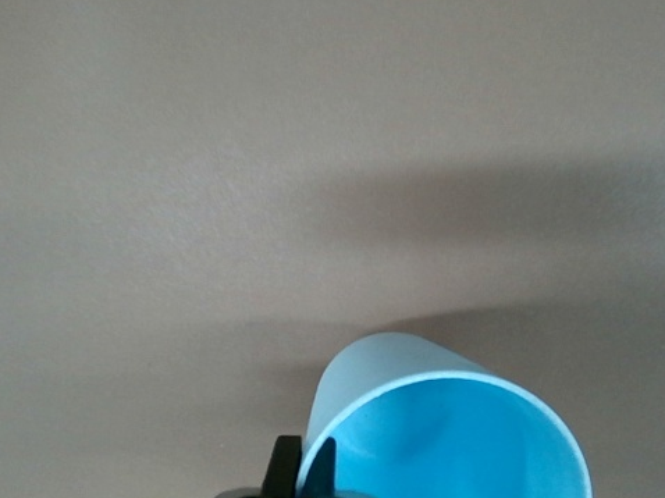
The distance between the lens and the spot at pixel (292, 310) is 9.1 inches.
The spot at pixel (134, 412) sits 9.5 inches from the camera.
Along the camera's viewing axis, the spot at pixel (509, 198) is 8.6 inches out.
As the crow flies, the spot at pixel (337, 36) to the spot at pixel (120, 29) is 3.6 inches.
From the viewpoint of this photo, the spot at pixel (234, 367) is 9.2 inches away.
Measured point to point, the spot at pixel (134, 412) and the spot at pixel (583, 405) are 7.7 inches apart.
